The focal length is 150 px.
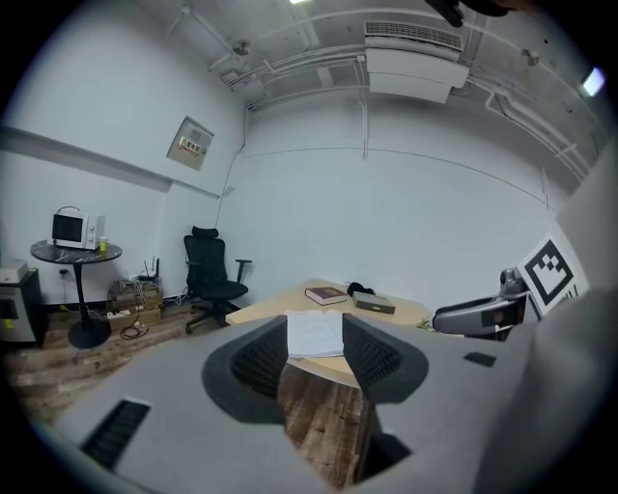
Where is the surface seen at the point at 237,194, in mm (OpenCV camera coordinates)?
(-969, -673, 1737)

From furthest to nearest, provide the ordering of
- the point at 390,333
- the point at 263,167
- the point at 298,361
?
the point at 263,167 → the point at 298,361 → the point at 390,333

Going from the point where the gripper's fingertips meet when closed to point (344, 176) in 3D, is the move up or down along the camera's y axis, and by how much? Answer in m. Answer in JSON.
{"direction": "up", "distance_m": 0.734}

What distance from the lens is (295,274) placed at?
1.42 meters

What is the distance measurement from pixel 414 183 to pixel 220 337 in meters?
1.56

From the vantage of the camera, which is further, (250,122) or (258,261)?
(250,122)

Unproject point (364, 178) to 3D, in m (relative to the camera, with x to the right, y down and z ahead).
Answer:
(0.506, -0.640, 1.262)

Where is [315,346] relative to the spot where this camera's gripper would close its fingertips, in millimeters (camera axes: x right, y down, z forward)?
(5, 242, 263)

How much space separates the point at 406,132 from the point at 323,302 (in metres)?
1.79

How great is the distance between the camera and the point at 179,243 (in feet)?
4.48

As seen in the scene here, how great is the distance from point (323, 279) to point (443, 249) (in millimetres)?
1114

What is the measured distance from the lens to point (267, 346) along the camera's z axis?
0.08 meters

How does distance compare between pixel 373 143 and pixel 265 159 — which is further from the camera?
pixel 265 159

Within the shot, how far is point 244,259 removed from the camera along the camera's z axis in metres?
1.63

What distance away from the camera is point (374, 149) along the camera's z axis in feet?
4.07

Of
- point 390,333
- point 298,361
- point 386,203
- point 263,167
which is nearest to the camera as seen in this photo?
point 390,333

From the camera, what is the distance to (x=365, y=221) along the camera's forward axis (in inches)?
48.92

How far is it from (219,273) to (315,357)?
1.64 m

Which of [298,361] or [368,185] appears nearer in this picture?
[298,361]

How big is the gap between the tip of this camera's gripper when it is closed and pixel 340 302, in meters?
0.79

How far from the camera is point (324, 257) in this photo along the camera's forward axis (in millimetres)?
1343

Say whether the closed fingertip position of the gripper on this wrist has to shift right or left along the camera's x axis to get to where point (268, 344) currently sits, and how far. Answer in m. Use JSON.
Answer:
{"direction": "left", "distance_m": 0.036}

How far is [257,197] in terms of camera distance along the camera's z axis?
162.9cm

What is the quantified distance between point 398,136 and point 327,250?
4.587 feet

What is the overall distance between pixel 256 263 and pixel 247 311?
1123 mm

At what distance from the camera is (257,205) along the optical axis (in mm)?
1621

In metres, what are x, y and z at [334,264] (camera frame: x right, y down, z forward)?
(0.216, 0.177, 1.311)
